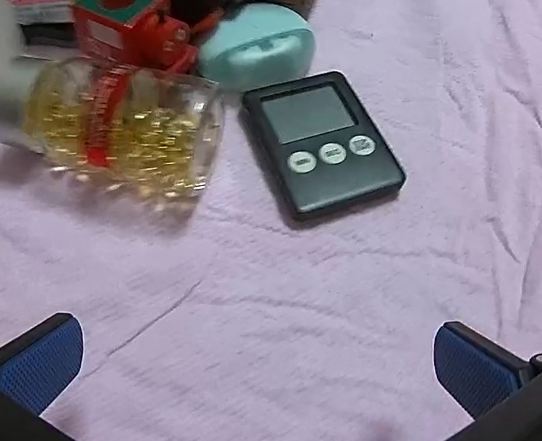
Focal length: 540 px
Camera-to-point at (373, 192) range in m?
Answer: 0.222
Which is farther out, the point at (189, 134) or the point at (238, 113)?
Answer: point at (238, 113)
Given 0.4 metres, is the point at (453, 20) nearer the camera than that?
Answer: yes
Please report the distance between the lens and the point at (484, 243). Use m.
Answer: 0.220
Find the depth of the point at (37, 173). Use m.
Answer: 0.226
